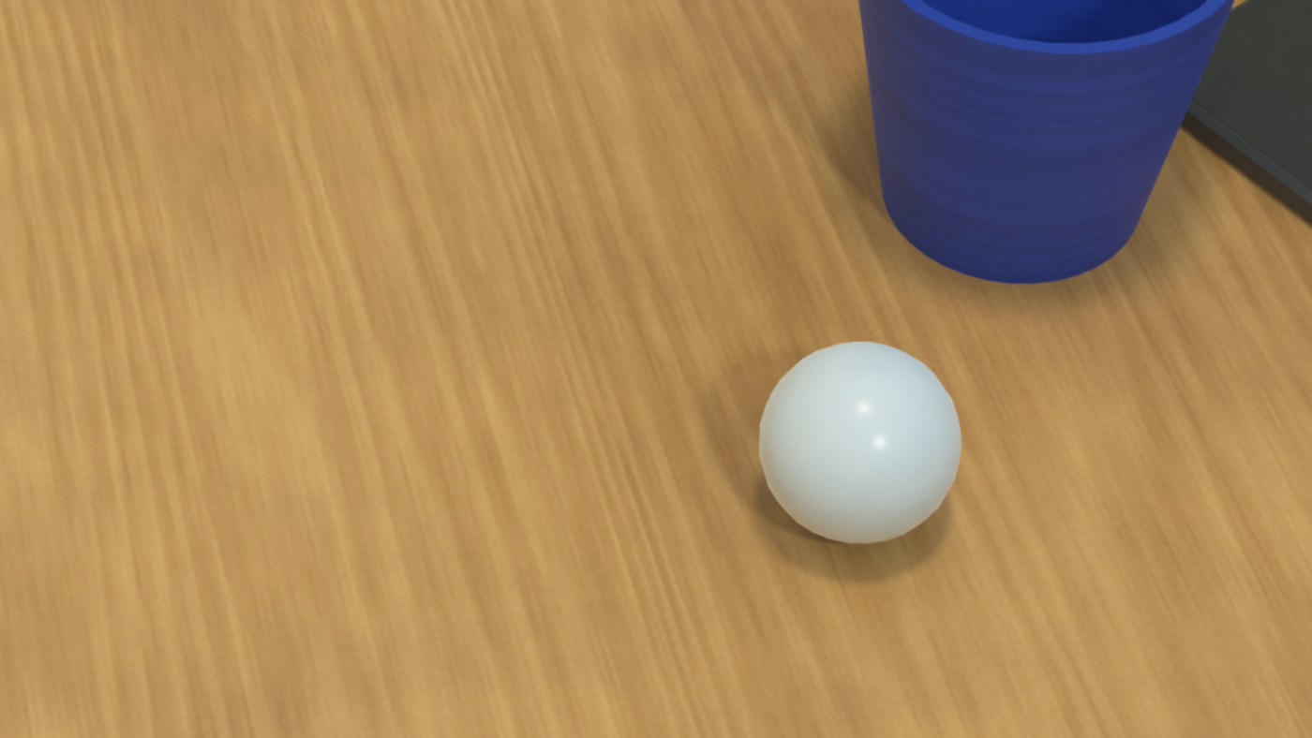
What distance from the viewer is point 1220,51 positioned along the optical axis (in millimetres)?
689

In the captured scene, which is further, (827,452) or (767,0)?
(767,0)

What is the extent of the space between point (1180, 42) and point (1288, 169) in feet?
0.270

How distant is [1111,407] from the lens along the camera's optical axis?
0.626 metres

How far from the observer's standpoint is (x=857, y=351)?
1.913ft

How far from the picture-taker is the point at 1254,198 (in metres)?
0.669

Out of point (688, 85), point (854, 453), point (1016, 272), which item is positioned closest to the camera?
point (854, 453)

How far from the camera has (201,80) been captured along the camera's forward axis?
2.262 ft

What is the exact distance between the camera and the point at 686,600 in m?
0.589

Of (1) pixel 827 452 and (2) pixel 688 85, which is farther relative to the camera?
(2) pixel 688 85

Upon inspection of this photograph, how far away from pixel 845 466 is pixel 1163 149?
11.2 centimetres

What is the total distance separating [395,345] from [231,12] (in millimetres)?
115

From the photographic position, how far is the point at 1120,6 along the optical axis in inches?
25.91

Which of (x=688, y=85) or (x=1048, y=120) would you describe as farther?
(x=688, y=85)

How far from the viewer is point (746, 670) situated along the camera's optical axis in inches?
22.77

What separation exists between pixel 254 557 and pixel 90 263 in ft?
0.301

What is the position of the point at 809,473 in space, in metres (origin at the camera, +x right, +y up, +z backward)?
(0.029, -0.020, -0.576)

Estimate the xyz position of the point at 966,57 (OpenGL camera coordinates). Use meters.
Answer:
(0.061, 0.062, -0.593)

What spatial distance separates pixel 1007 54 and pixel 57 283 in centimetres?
21.0

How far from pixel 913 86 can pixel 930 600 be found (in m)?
0.105

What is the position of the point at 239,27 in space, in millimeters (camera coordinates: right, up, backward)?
(-97, 80, -702)

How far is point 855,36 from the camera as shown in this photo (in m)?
0.703

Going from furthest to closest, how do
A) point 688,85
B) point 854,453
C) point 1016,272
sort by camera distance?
point 688,85 → point 1016,272 → point 854,453
